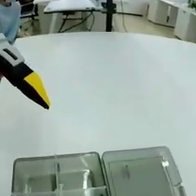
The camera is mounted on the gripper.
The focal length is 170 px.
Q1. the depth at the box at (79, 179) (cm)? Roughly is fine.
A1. 23

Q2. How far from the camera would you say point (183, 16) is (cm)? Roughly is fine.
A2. 316

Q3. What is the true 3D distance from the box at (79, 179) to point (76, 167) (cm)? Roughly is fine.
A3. 2

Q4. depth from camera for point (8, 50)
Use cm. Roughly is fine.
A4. 20

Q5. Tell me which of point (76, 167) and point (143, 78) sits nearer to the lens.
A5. point (76, 167)

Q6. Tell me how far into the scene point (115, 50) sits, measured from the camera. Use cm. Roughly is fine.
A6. 59

